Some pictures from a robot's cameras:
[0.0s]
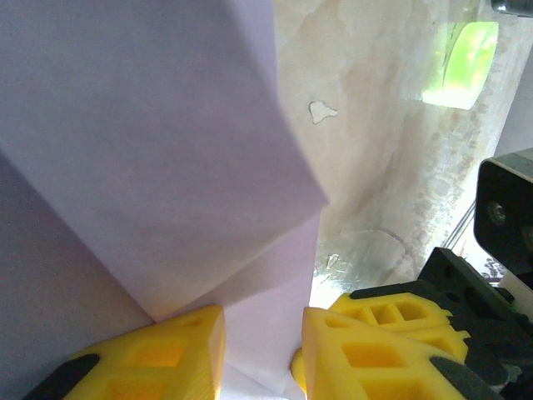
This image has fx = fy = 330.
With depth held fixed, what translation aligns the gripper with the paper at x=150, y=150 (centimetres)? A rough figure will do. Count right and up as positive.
(-2, 5)
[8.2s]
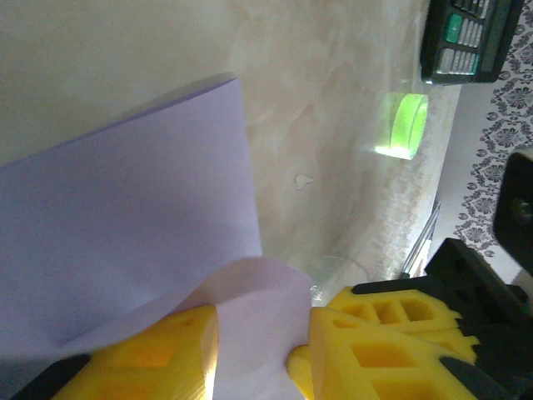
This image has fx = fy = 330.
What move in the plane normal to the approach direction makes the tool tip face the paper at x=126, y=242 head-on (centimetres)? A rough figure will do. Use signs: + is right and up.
(-3, 3)
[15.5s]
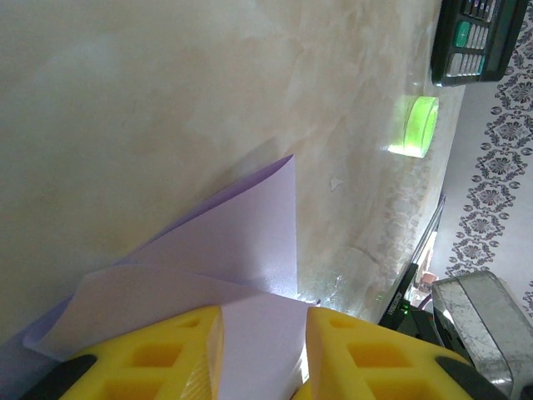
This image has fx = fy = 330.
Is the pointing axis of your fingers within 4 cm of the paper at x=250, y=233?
yes
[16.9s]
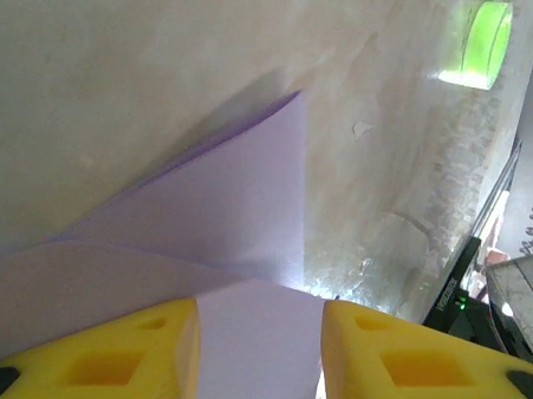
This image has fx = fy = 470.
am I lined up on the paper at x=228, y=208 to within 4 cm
yes
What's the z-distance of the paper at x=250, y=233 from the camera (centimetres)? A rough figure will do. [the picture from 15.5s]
11
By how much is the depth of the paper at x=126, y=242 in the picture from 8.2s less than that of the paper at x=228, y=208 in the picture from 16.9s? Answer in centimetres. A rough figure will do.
3
